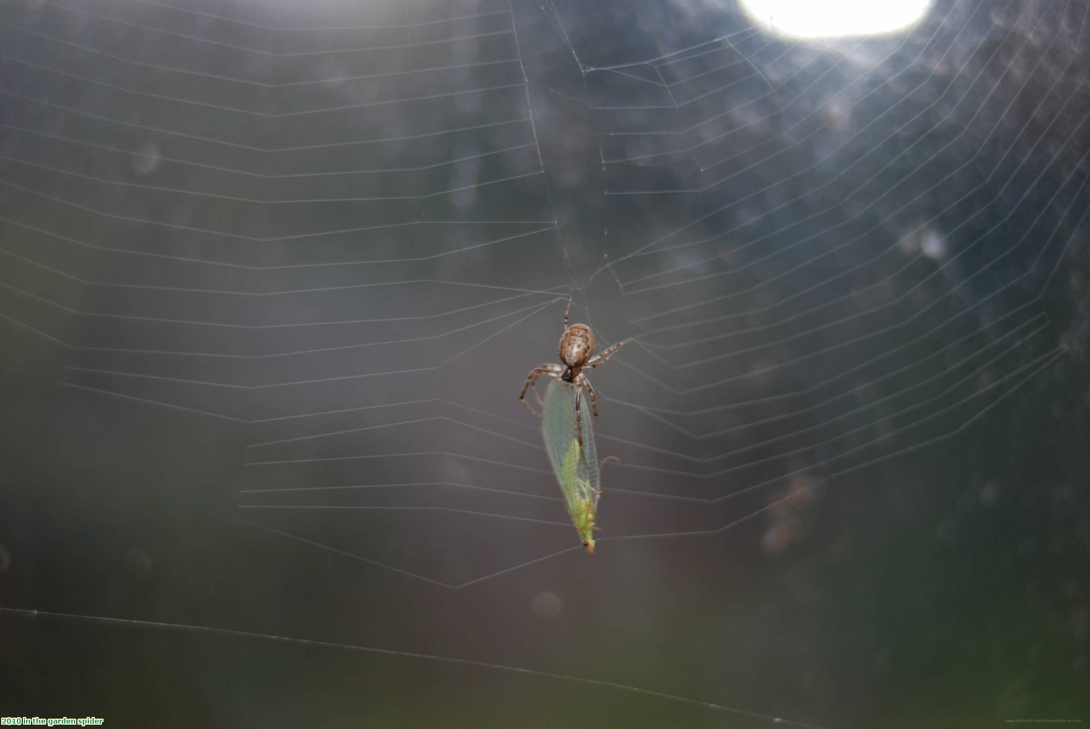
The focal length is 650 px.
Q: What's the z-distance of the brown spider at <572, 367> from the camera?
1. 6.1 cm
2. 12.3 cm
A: 1
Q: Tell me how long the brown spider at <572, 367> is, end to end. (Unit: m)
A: 0.014 m
